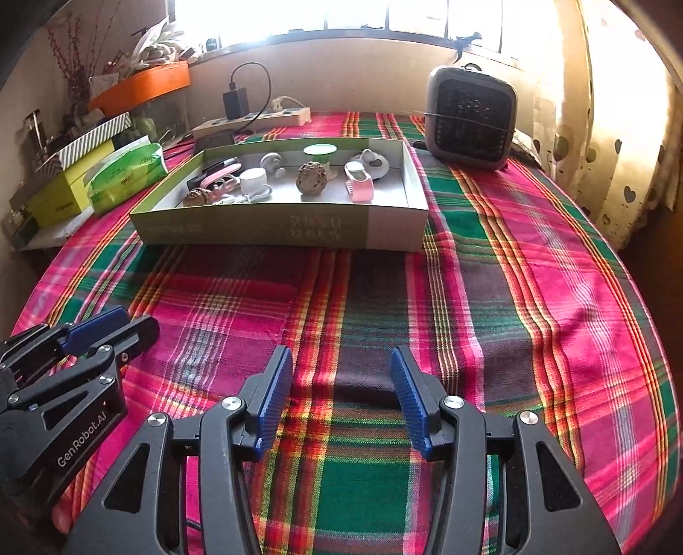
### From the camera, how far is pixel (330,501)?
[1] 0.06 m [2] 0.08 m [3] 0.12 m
[2] 0.08 m

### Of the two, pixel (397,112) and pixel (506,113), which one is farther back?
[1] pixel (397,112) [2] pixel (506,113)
[1] pixel (397,112)

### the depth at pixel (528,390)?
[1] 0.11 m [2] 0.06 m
[1] 0.11 m

